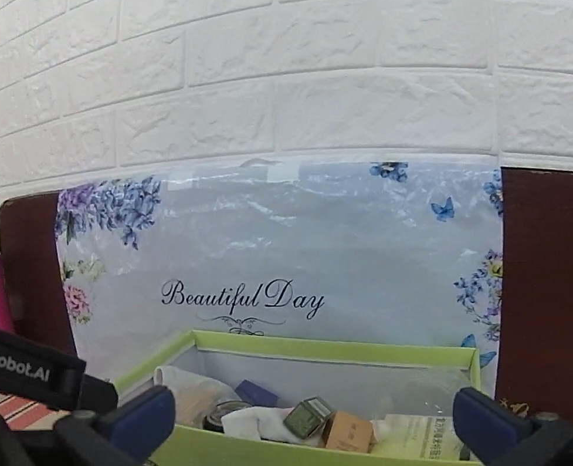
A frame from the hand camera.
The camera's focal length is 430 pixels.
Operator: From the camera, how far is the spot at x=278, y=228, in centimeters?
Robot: The camera is 39.2 centimeters from the spot at x=278, y=228.
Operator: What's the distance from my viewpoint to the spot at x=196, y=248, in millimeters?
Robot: The spot at x=196, y=248 sits about 423 millimeters away.
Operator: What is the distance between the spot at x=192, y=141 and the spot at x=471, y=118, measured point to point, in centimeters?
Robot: The distance is about 27.3 centimeters.
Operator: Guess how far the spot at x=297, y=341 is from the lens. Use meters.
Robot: 0.391 meters from the camera.
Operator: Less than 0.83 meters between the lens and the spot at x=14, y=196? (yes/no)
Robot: yes
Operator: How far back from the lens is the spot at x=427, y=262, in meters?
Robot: Roughly 0.349 meters from the viewpoint.
